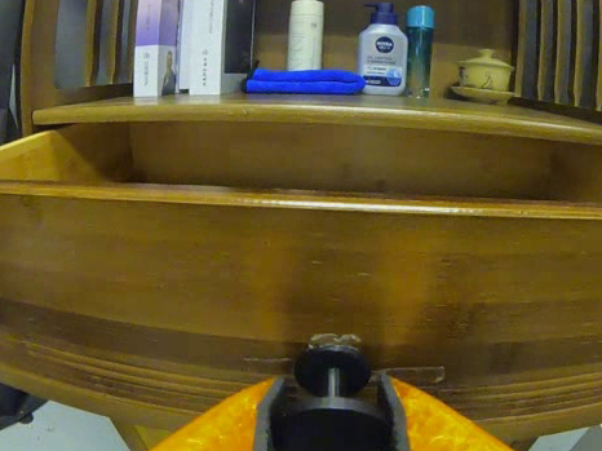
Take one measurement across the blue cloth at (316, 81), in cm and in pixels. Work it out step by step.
Real size ≈ 13.4 cm
Edges: (248, 80), (363, 82)
Size in the image = √((363 − 248)² + (82 − 80)²) = 115 px
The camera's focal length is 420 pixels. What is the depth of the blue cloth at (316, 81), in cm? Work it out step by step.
Depth = focal length × real size ÷ size in the image = 420 × 13.4 ÷ 115 = 48.9 cm
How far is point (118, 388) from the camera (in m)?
0.154
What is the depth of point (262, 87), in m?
0.445
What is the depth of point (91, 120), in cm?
28.6
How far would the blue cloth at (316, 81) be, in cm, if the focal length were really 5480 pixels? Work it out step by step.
Depth = focal length × real size ÷ size in the image = 5480 × 13.4 ÷ 115 = 638.5 cm
